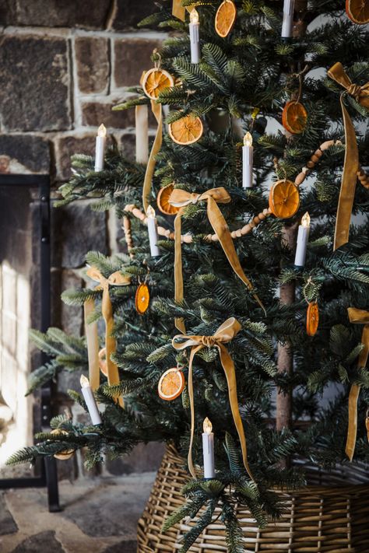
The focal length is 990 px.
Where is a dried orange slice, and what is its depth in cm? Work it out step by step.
Position in the image: (284, 199)
Opposite edges: (283, 218), (284, 180)
Size in the image = sqrt((284 - 283)^2 + (218 - 180)^2) = 38 px
Actual size: about 6.4 cm
Distance from the camera = focal length * actual size / size in the image = 990 * 6.4 / 38 = 166.7 cm
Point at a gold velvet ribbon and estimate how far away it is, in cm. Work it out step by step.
Position in the image: (230, 376)
Opposite edges: (211, 337), (251, 478)
Size in the image = sqrt((251 - 211)^2 + (478 - 337)^2) = 147 px
Actual size: about 24.7 cm
Distance from the camera = focal length * actual size / size in the image = 990 * 24.7 / 147 = 166.3 cm
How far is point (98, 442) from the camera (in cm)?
185.7
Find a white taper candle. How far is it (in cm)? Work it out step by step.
Position in the image: (208, 449)
Opposite edges: (206, 417), (209, 477)
Size in the image = sqrt((209 - 206)^2 + (477 - 417)^2) = 60 px
Actual size: about 10.1 cm
Distance from the camera = focal length * actual size / size in the image = 990 * 10.1 / 60 = 166.7 cm
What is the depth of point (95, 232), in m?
2.45
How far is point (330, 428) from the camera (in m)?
1.88
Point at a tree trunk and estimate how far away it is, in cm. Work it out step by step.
Position in the image: (286, 348)
Opposite edges: (280, 429), (289, 227)
Size in the image = sqrt((289 - 280)^2 + (429 - 227)^2) = 202 px
Actual size: about 38.9 cm
Distance from the camera = focal length * actual size / size in the image = 990 * 38.9 / 202 = 190.6 cm
